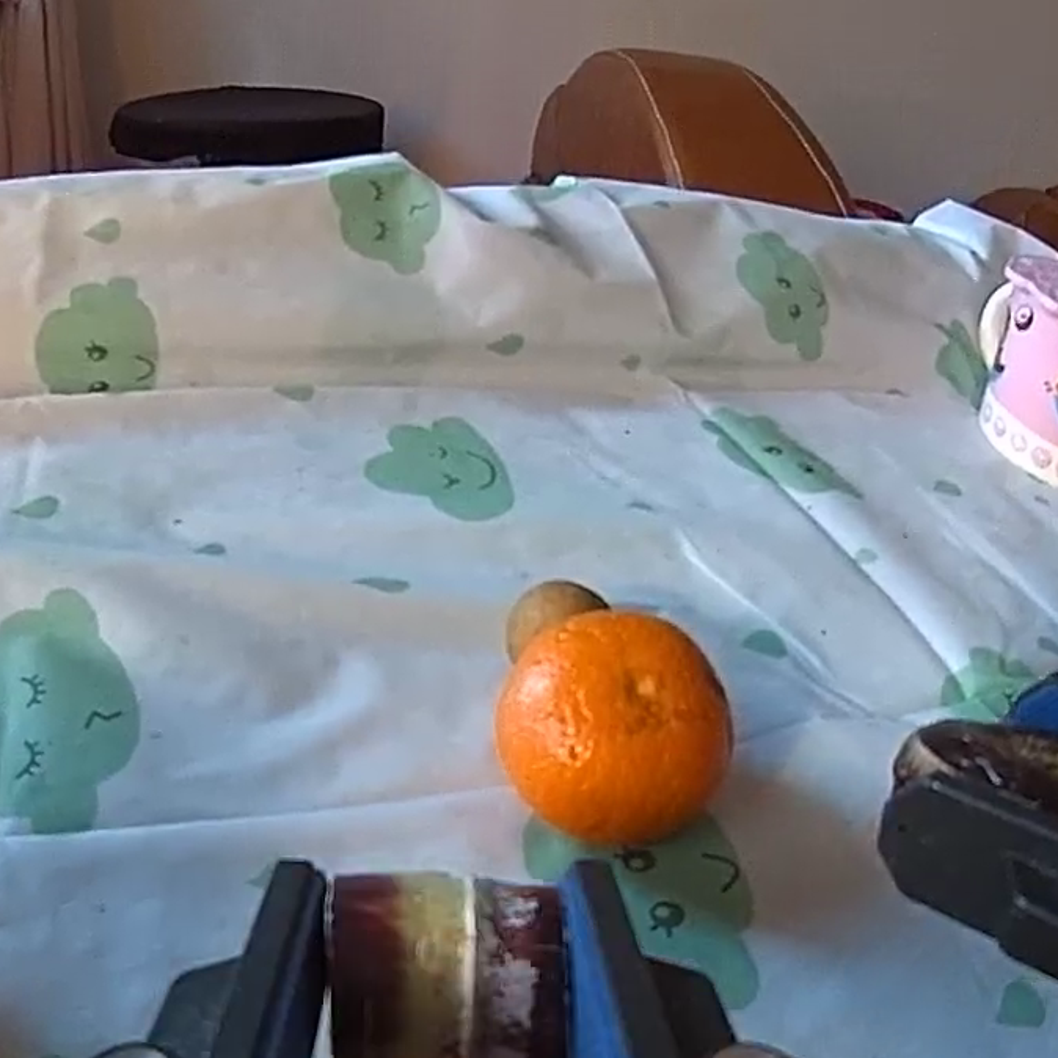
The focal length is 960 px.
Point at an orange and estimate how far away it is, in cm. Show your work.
Position in the image: (612, 730)
Edge pixels: (501, 685), (725, 771)
Apparent span = sqrt((725 - 501)^2 + (771 - 685)^2) = 240 px
Physical span: about 4.6 cm
Depth = focal length * physical span / apparent span = 960 * 4.6 / 240 = 18.4 cm
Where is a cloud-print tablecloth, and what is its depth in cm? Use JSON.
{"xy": [187, 514], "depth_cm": 26.3}
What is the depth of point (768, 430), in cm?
34.3
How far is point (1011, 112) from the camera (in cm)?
199.1
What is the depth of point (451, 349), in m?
0.342
